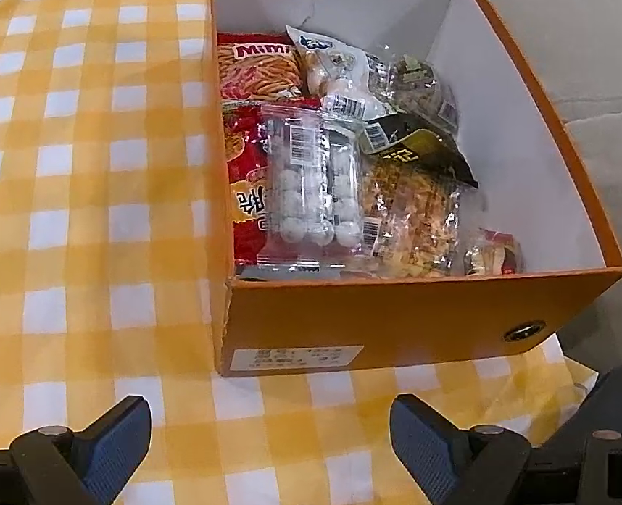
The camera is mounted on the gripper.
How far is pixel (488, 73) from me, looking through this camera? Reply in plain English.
386 mm from the camera.
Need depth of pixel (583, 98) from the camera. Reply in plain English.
Depth: 577 mm.
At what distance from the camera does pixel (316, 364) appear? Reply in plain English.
300 mm.
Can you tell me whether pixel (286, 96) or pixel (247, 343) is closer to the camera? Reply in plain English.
It looks like pixel (247, 343) is nearer.
